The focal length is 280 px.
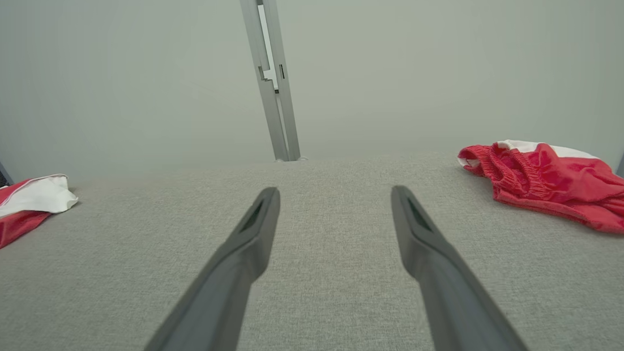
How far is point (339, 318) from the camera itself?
21.8 centimetres

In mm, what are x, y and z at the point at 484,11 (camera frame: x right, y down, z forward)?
(395, -375, 605)

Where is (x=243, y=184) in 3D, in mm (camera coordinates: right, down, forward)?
(-104, 14, 431)

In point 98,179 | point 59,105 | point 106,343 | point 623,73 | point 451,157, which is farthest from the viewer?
point 59,105

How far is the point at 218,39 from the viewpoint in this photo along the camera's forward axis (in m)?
0.696

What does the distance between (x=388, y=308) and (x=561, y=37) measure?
0.789 metres

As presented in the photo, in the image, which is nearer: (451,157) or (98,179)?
(451,157)

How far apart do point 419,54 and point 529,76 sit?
28.6 centimetres

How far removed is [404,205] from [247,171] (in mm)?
409

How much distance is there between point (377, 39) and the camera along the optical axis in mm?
656

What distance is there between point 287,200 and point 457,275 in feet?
1.016

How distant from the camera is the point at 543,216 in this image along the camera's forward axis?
286 millimetres

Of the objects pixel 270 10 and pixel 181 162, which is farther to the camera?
pixel 181 162

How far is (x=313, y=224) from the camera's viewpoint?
31.9 cm

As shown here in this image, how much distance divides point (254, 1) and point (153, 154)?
538 mm

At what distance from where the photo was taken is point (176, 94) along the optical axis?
0.773 meters

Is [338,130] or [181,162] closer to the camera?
[338,130]

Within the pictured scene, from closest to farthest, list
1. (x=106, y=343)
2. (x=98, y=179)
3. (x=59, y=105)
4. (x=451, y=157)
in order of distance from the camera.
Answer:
(x=106, y=343) < (x=451, y=157) < (x=98, y=179) < (x=59, y=105)

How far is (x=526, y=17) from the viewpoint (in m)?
0.601

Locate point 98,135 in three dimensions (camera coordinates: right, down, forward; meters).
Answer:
(-0.646, -0.121, 0.856)

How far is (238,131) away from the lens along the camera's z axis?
805 mm

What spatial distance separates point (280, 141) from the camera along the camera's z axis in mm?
810

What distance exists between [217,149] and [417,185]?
0.639 meters
